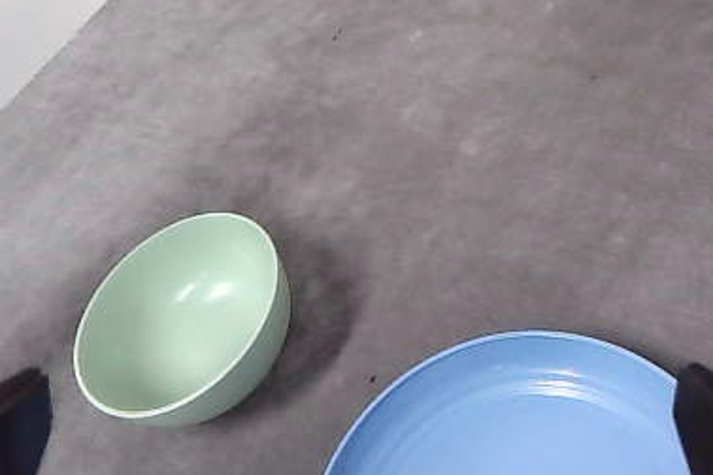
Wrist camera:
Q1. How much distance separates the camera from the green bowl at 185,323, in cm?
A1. About 55.9 centimetres from the camera.

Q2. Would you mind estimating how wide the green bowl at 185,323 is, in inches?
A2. 5.3 inches or so.

